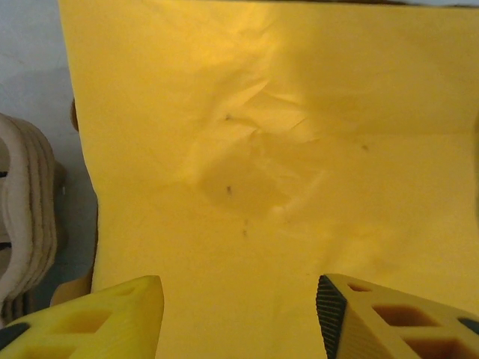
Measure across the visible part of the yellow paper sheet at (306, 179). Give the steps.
Real span ≈ 19.7 cm
Edges: (92, 179), (474, 179)
Apparent span = 474 - 92 = 382 px
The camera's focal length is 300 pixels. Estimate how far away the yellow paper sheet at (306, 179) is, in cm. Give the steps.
Depth = focal length × real span / apparent span = 300 × 19.7 / 382 = 15.5 cm
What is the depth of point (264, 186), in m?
0.152
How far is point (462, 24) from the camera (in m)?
0.131
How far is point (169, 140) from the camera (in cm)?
15.0
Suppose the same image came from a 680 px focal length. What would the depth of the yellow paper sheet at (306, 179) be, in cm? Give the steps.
Depth = focal length × real span / apparent span = 680 × 19.7 / 382 = 35.1 cm
